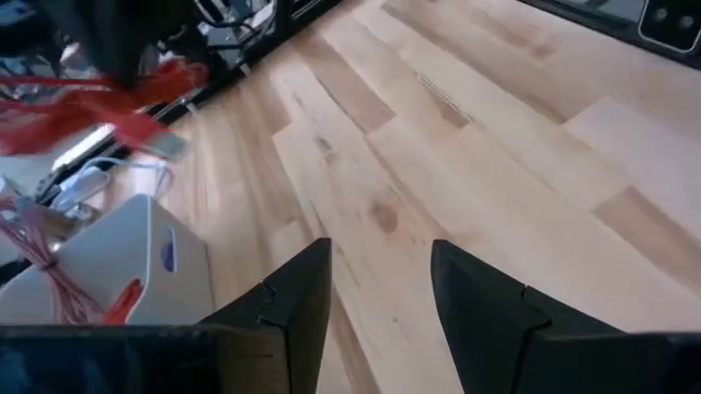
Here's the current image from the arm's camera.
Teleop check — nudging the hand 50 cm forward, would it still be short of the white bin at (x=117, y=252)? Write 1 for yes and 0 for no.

0

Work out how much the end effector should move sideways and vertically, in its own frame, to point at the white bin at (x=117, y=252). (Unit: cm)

25.9 left and 12.3 down

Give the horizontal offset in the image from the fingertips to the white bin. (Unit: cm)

25.9 left

